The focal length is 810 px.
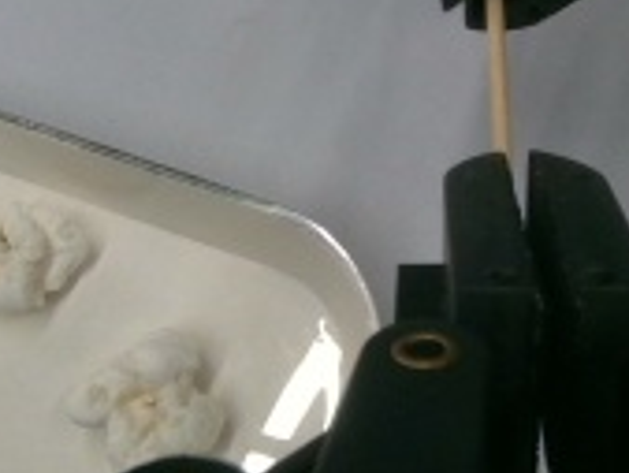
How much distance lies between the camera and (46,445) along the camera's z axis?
16.4 cm

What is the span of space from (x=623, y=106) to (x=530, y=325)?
0.107 meters

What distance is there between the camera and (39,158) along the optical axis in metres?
0.173

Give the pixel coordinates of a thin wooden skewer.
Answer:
(500,94)

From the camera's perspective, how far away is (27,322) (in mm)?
173

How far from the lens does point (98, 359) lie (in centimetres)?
16.7

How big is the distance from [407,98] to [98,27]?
0.250 feet

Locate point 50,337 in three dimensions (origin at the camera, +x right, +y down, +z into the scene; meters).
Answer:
(-0.051, 0.019, 0.171)

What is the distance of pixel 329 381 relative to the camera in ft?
0.518

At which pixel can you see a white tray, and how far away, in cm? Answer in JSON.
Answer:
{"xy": [106, 165], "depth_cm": 16.4}

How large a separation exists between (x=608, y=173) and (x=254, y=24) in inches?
3.44

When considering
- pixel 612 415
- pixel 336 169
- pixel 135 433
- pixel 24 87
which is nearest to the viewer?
pixel 612 415

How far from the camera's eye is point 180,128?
0.604 feet

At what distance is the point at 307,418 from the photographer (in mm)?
157

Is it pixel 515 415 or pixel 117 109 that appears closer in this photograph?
pixel 515 415

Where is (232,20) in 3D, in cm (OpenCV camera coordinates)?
(-1.9, -5.1, 19.0)

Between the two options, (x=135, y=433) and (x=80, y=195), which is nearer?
(x=135, y=433)

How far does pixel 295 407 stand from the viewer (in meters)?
0.158
